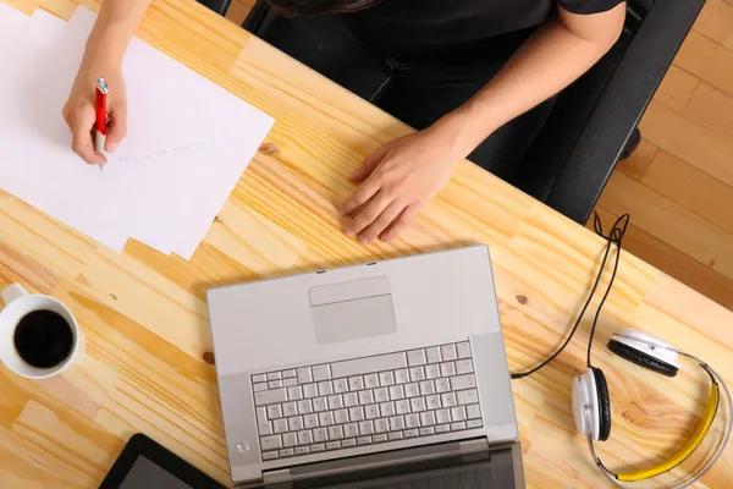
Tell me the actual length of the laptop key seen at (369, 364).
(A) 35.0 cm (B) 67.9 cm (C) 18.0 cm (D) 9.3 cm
D
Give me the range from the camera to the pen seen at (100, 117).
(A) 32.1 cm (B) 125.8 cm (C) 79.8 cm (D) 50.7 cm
B
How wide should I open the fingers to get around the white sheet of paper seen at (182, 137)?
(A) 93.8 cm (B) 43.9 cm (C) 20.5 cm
C
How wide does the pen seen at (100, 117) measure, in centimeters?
1.2 cm
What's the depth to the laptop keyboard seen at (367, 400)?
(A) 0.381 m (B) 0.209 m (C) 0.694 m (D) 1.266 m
D
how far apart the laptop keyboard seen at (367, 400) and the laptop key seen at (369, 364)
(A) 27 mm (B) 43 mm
B
